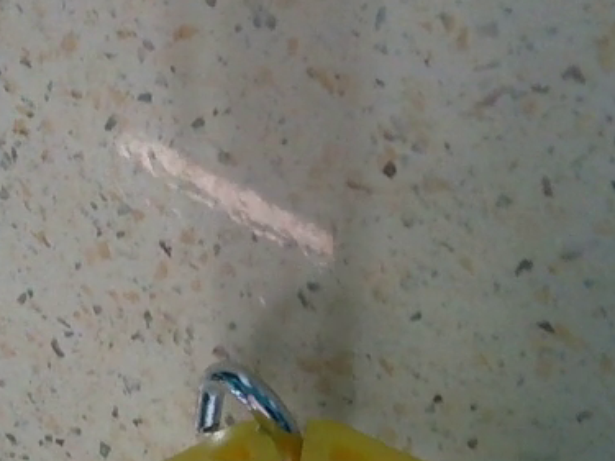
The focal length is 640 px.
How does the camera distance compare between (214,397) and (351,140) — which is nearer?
(351,140)

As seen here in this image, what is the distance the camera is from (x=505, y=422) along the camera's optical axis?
94mm

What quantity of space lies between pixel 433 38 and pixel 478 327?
0.131ft

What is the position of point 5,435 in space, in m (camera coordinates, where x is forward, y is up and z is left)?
(0.136, -0.044, 0.065)

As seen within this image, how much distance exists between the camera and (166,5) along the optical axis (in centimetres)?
9.3

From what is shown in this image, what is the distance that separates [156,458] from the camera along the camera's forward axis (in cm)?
12.2

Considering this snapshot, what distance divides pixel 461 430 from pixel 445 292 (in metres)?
0.022

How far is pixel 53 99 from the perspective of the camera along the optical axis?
10.5 centimetres

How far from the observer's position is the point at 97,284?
11.4 cm

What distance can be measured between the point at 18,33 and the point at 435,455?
0.096 meters

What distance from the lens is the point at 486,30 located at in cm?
7.9

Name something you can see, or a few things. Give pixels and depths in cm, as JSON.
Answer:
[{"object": "padlock", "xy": [248, 389], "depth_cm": 10.1}]

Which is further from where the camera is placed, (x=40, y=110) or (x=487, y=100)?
(x=40, y=110)

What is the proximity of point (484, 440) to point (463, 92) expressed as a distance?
0.051 meters

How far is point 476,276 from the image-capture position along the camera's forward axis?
8.9 centimetres

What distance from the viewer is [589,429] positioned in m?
0.090

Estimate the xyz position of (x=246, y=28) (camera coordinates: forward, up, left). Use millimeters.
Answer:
(90, 29, 9)
